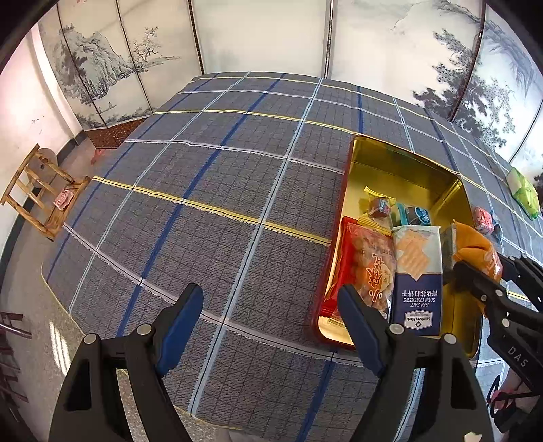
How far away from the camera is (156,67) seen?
0.67 m

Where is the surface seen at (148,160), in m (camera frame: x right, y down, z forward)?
(-0.202, -0.116, 0.290)

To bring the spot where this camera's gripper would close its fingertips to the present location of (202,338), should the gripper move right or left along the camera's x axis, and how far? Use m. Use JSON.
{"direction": "left", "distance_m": 0.062}

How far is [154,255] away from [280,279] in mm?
141

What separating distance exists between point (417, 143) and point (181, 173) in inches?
16.60

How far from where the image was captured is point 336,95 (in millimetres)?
387

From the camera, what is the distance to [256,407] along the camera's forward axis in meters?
0.13

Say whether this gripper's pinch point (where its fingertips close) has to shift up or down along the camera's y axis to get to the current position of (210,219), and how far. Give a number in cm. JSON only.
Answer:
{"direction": "up", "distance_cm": 4.8}

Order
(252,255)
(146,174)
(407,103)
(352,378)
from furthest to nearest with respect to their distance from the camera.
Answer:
(407,103), (146,174), (252,255), (352,378)

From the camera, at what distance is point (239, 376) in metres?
0.15

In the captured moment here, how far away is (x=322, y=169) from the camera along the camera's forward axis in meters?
0.26

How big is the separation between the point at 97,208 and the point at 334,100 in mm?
499

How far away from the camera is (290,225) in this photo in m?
0.22

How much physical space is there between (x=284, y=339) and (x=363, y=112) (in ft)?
1.40

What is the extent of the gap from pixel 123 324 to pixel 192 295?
0.16 m

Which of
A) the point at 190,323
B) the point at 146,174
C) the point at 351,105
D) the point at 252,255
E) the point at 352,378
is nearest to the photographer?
the point at 190,323

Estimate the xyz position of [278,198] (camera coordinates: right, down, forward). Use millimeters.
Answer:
(9, -38, 239)

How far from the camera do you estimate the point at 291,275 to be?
19.4cm

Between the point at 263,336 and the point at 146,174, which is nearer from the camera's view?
the point at 263,336

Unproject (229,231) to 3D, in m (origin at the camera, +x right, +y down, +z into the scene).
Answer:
(-0.044, 0.001, 0.219)

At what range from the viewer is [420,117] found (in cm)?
36.6

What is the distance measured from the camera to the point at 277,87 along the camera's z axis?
0.41 meters

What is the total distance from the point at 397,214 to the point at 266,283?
0.17 meters

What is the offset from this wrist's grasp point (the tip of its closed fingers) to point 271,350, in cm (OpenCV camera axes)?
(0.1, 6.8, 2.9)

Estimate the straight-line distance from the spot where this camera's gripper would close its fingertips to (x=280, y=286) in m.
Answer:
0.06

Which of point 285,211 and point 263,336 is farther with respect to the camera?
point 285,211
